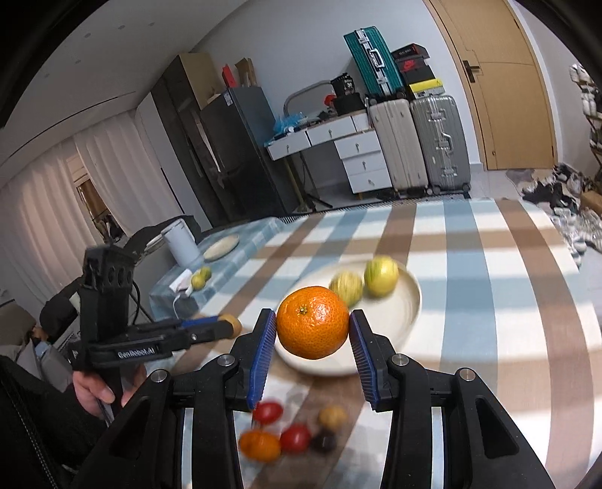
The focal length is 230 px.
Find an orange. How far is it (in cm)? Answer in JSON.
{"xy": [312, 318], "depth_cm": 11.8}
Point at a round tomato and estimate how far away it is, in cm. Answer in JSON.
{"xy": [295, 438], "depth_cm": 17.6}
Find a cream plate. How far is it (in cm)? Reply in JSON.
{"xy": [220, 248], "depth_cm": 110.0}
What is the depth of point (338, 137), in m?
1.83
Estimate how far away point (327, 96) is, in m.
1.93
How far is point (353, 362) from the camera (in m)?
0.26
